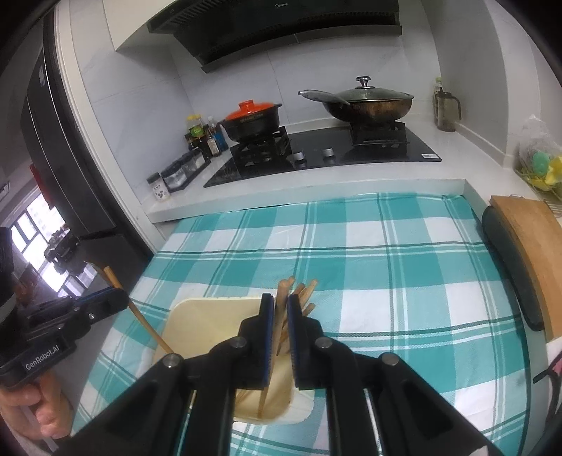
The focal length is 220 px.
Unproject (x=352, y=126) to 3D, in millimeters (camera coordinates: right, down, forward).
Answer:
(251, -388, 613)

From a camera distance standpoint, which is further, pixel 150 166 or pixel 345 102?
pixel 150 166

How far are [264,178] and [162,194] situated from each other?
0.407 meters

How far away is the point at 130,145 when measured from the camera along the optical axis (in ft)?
2.004

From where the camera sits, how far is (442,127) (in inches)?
23.75

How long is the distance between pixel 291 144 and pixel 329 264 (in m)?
0.565

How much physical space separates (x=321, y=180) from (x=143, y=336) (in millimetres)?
540

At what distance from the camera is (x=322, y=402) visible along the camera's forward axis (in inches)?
8.40

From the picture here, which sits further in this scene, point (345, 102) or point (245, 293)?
point (345, 102)

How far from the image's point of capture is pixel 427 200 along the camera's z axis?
1.347 feet

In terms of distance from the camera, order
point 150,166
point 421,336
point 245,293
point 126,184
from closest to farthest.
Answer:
point 421,336 < point 245,293 < point 126,184 < point 150,166

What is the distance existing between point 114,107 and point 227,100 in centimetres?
55.4

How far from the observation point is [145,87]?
61.2 centimetres

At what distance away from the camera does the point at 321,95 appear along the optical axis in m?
0.386

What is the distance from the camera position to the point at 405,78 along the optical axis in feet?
1.983

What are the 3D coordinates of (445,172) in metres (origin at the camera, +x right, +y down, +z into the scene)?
(0.413, -0.172, 0.390)

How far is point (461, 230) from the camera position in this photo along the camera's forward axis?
32.5 cm
